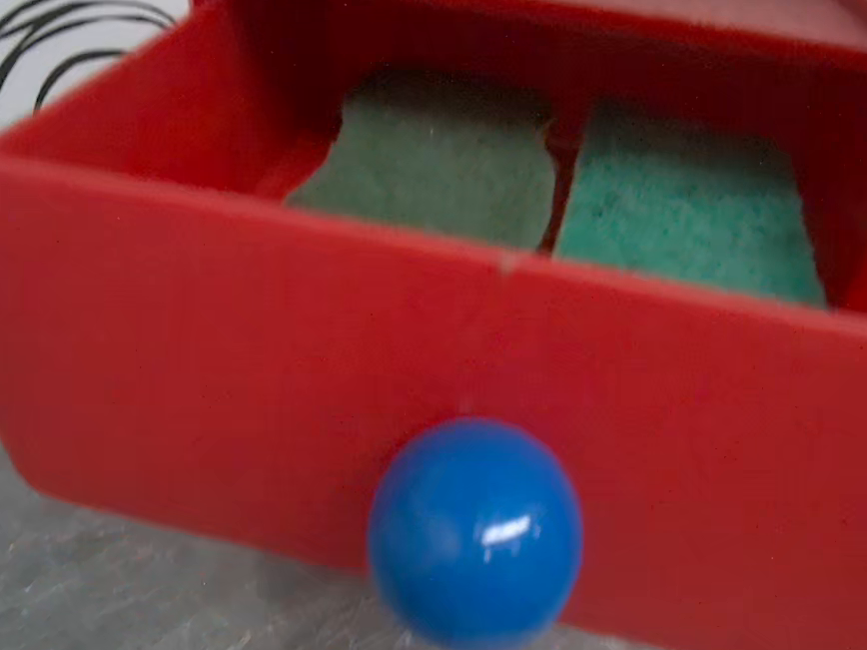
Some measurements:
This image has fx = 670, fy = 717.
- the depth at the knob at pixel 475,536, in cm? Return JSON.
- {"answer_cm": 8.6}
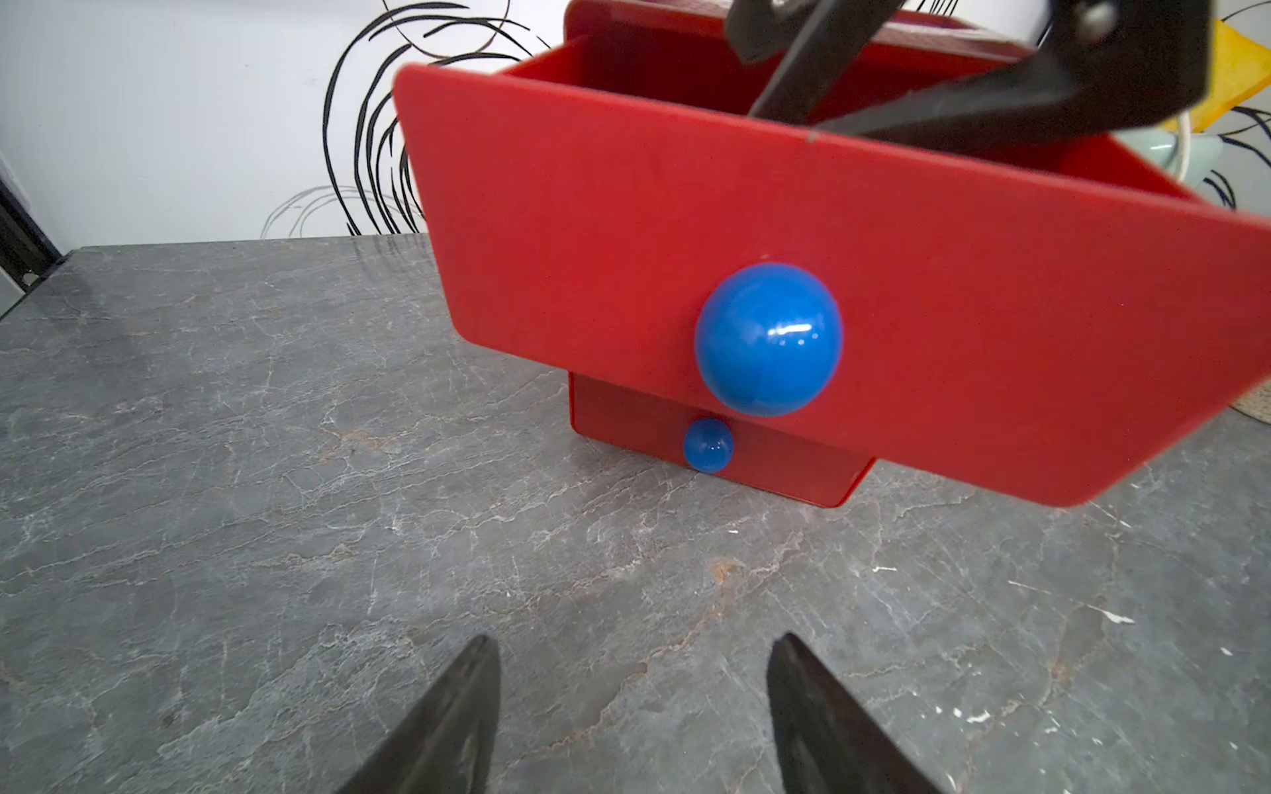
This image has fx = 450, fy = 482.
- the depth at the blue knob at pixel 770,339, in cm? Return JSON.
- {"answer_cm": 8.7}
